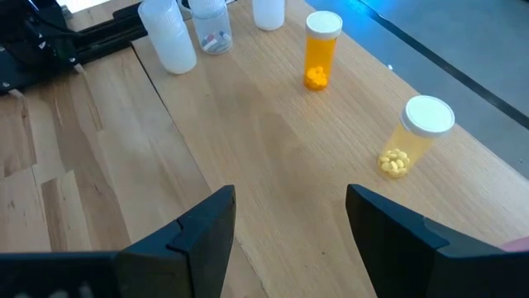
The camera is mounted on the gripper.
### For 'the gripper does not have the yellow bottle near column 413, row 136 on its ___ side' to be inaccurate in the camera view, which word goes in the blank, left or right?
right

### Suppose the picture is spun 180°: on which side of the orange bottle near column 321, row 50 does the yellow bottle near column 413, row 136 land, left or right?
left

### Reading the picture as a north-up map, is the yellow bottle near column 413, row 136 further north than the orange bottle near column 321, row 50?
no

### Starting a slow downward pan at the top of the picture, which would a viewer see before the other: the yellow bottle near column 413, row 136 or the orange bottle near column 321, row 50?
the orange bottle

